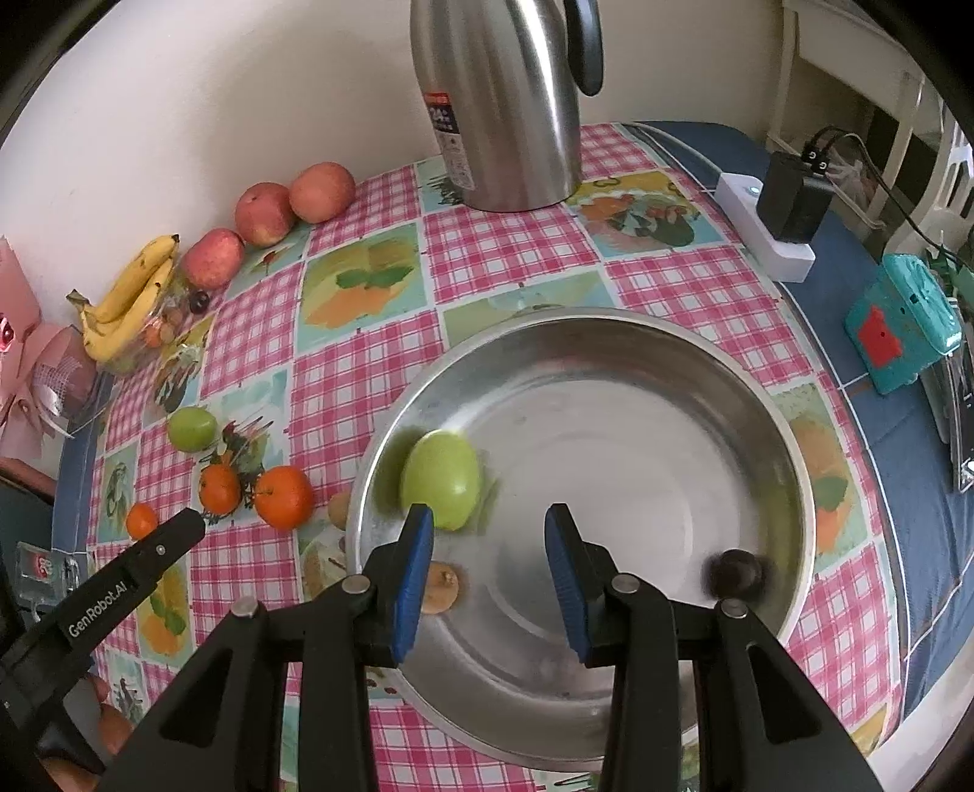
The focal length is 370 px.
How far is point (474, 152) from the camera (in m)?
0.237
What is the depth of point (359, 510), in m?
0.174
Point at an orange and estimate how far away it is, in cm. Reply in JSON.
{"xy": [282, 493], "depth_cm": 18.8}
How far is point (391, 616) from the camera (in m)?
0.070
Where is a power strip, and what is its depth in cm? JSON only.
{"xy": [786, 262], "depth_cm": 19.5}
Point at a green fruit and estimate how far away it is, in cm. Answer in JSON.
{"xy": [441, 474], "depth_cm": 17.0}
